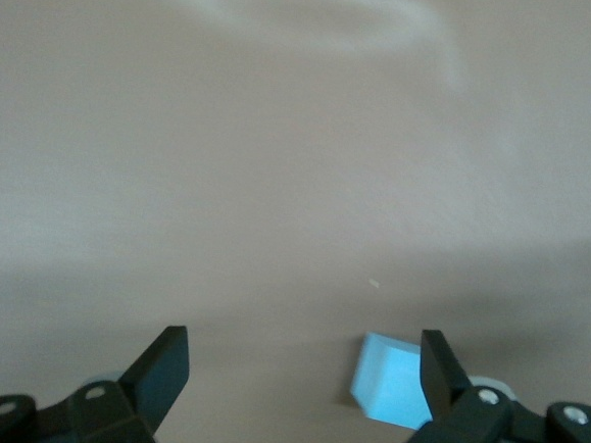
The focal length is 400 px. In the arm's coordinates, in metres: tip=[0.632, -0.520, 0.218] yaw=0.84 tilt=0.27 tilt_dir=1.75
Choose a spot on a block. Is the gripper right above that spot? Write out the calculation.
Block: at (394, 381)
Where the gripper would land: (281, 296)
Error right in the picture ≈ 0.091 m
Error up in the picture ≈ -0.067 m
Picture right, in the arm's axes = (cos(yaw), sin(yaw)) = (cos(0.84), sin(0.84)) = (0.667, 0.745)
Picture up, in the arm's axes = (-sin(yaw), cos(yaw)) = (-0.745, 0.667)
Move = error right × picture right + error up × picture up = 0.091 × (0.667, 0.745) + (-0.067) × (-0.745, 0.667) = (0.111, 0.023) m
Target = tip + move = (0.632, -0.520) + (0.111, 0.023) = (0.743, -0.497) m
Distance to move = √(0.111² + 0.023²) = 0.113 m
Lined up (within 0.02 m)? 0.113 ≥ 0.02, so no
